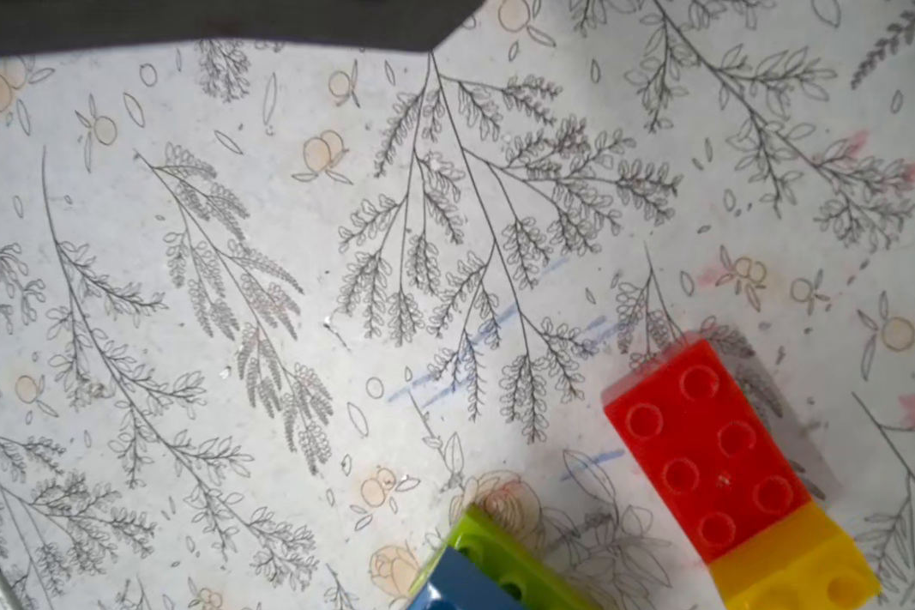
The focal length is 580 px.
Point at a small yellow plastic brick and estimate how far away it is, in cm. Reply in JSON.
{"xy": [796, 576], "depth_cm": 13.2}
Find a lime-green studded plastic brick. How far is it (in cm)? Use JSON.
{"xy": [532, 583], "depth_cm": 17.2}
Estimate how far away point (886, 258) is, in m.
0.155
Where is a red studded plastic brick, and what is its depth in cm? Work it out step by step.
Location: (698, 440)
Edge pixels: (650, 367), (758, 532)
Size in pixels = √((758 - 650)² + (532 - 367)²) = 197 px
Actual size ≈ 4.9 cm
Distance from the camera = focal length × actual size / size in pixels = 580 × 4.9 / 197 = 14.4 cm
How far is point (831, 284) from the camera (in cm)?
15.8
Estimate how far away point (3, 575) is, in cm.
21.5
